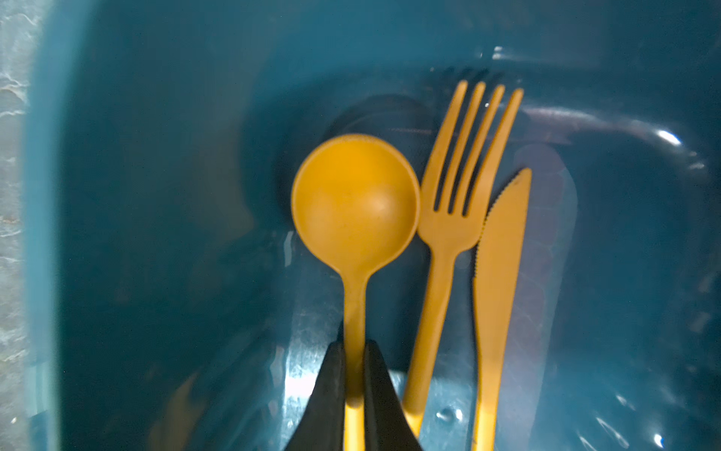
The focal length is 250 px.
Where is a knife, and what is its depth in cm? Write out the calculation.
Location: (500, 265)
Edges: (473, 305), (511, 311)
Size in the image = sqrt((511 - 473)^2 + (311 - 305)^2) = 38 px
Physical size: about 1.3 cm
Depth = focal length * physical size / size in the image = 250 * 1.3 / 38 = 8.6 cm
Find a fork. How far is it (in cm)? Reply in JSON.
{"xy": [456, 203], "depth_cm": 8.5}
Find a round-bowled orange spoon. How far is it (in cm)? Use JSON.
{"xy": [355, 203], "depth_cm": 7.9}
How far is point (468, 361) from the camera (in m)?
0.09
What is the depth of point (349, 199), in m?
0.08
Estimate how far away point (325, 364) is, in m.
0.08
